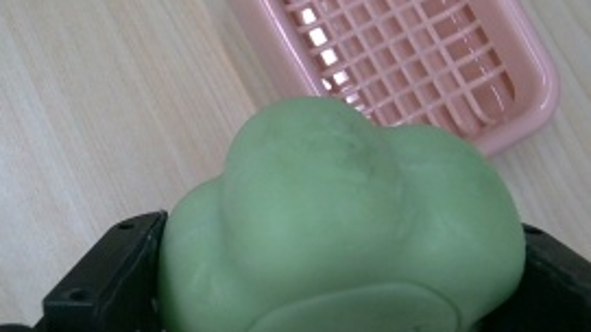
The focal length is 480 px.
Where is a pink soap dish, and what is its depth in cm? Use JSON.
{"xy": [389, 27], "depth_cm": 18.4}
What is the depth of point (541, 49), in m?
0.167
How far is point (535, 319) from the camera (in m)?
0.077
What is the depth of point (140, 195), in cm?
18.8
